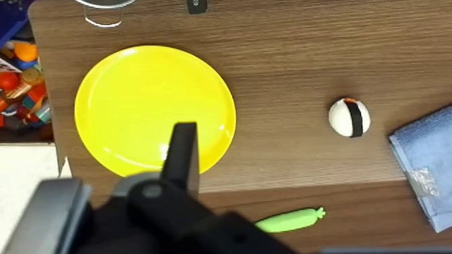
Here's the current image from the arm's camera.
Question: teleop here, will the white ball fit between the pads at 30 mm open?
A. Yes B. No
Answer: B

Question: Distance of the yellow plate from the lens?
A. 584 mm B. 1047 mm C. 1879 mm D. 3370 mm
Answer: A

